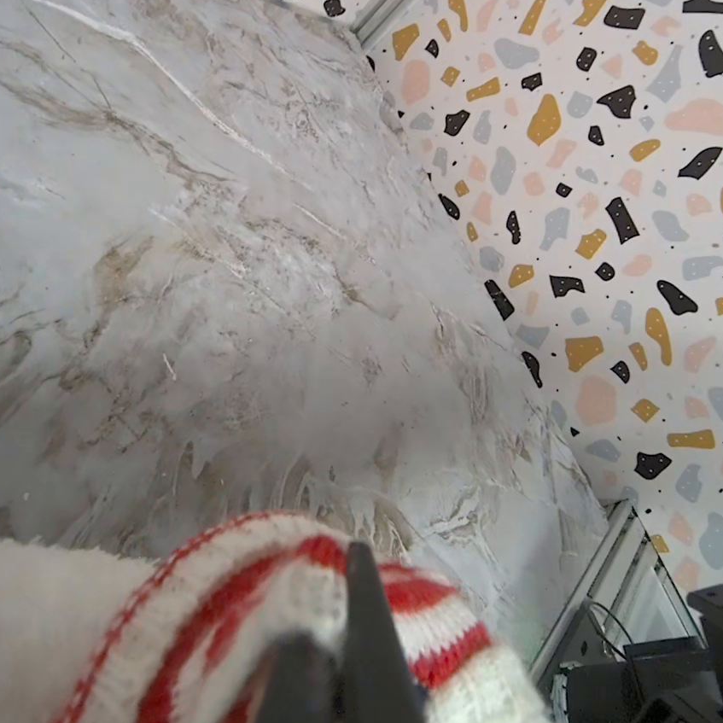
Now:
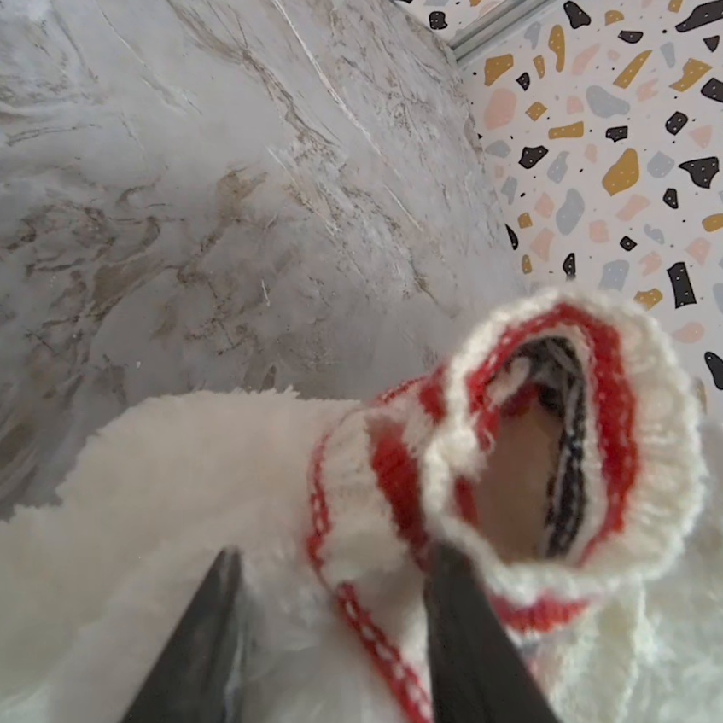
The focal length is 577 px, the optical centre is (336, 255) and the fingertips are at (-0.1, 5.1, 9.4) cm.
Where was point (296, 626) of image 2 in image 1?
out of view
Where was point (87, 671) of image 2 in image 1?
out of view
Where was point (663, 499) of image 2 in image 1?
out of view
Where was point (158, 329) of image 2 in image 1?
[44, 450]
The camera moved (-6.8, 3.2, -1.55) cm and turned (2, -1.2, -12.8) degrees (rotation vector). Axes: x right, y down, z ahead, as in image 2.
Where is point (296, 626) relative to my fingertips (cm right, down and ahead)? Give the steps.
In image 1: out of view, so can't triangulate
Depth by eye ≈ 9.3 cm
Right of the camera ≈ -0.6 cm
Down from the camera ≈ 5.6 cm
From the fingertips = (right, down, depth) - fingertips = (-0.6, 5.6, 9.3) - (-0.1, 5.1, 9.4) = (-0.5, 0.5, -0.1) cm
Would closing now pinch that exact spot? yes
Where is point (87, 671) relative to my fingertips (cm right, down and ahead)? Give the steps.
In image 1: out of view, so can't triangulate
Depth by eye ≈ 9.5 cm
Right of the camera ≈ -4.1 cm
Down from the camera ≈ 6.4 cm
From the fingertips = (right, down, depth) - fingertips = (-4.1, 6.4, 9.5) - (-0.1, 5.1, 9.4) = (-4.0, 1.3, 0.1) cm
Would closing now pinch that exact spot? maybe
